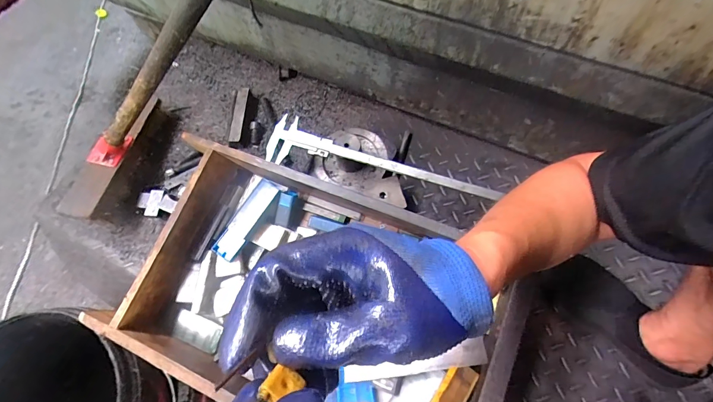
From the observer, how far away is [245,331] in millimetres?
164

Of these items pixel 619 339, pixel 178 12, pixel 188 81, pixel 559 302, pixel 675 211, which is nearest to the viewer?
pixel 675 211

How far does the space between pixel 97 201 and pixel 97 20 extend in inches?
41.51

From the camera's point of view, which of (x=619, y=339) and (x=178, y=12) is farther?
(x=619, y=339)

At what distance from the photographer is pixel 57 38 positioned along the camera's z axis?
1229 mm

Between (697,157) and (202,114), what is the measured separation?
0.77 metres

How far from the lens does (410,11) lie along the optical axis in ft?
1.39

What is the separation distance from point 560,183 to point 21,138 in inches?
55.75

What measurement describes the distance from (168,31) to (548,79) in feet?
1.44

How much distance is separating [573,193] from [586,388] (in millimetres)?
381

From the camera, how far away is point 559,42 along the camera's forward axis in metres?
0.38

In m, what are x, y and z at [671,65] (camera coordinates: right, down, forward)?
(0.312, -0.135, 0.345)

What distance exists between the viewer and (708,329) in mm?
385

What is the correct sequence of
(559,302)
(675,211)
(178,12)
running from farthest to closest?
(559,302) > (178,12) > (675,211)

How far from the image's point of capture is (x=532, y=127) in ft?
1.87

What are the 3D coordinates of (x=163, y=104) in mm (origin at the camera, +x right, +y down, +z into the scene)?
(-416, -207, 749)

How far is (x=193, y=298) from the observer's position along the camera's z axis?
53.5 centimetres

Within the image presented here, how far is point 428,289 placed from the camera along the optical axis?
179 mm

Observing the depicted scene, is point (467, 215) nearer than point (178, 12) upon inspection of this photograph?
No

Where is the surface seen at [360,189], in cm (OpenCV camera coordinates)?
(0.7, -2.1, 62.8)

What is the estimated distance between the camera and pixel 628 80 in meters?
0.38

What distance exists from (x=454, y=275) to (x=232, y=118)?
63.5 cm

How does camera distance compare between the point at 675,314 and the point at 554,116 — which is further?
the point at 554,116
